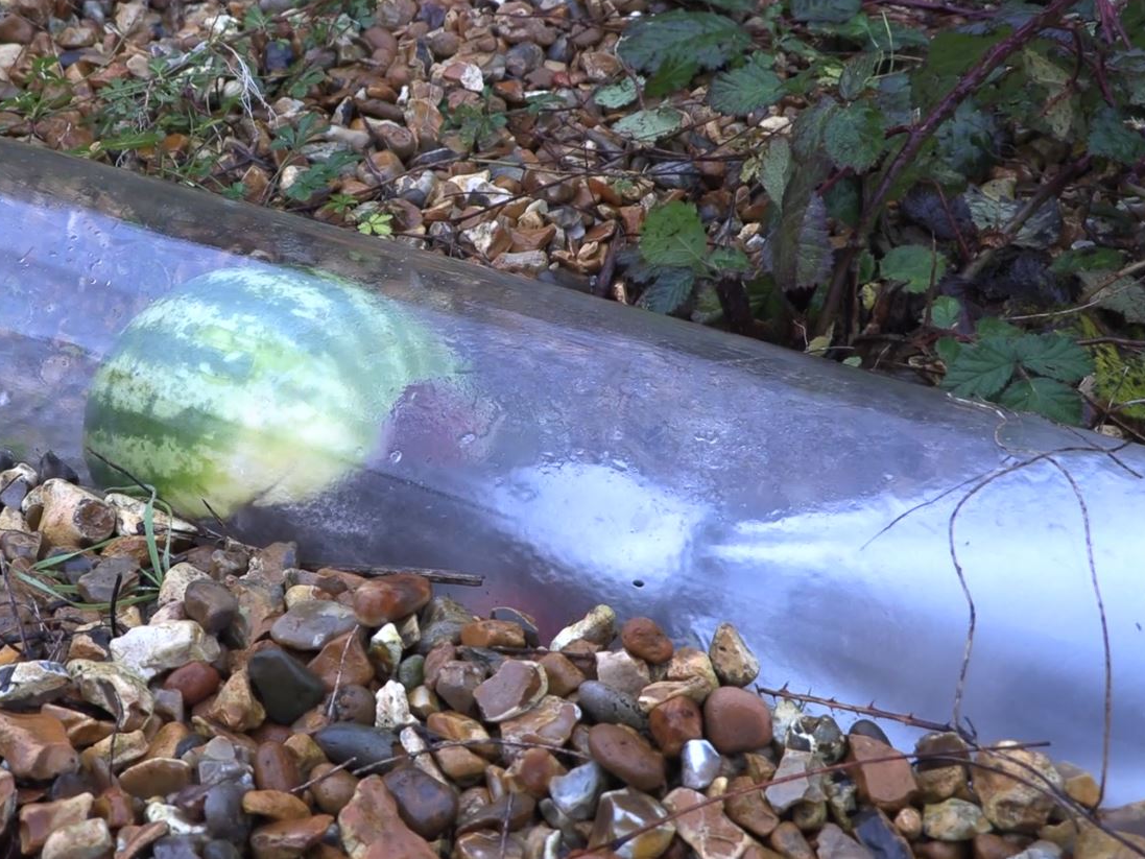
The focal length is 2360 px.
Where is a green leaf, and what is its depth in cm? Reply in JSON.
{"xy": [682, 41], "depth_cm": 180.3}
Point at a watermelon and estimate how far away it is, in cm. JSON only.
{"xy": [255, 388], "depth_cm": 142.0}
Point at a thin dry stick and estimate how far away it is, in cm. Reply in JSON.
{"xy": [1102, 618], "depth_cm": 125.3}
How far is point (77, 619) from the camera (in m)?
1.32
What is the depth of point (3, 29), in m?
2.07
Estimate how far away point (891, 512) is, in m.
1.31
